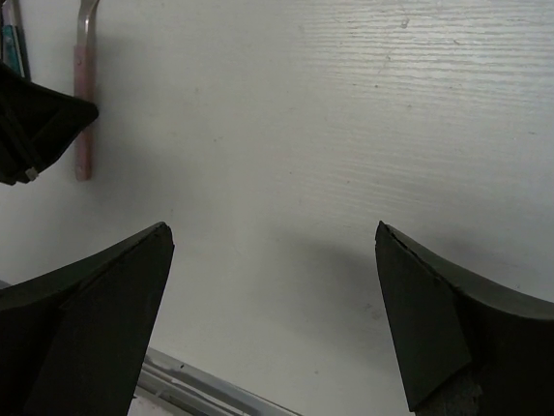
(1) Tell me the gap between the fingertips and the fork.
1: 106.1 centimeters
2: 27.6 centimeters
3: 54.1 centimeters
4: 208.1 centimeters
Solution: 2
